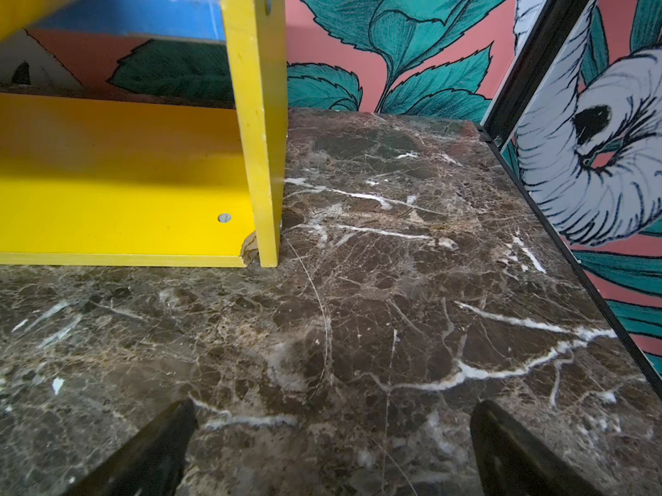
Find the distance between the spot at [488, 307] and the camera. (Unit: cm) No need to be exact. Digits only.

21

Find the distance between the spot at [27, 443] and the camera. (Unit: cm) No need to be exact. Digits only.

13

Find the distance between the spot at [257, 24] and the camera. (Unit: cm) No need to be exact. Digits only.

10

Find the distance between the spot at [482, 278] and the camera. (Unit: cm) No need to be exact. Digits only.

22

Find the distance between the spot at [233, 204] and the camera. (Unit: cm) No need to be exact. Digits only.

23

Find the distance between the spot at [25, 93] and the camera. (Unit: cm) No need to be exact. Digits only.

34

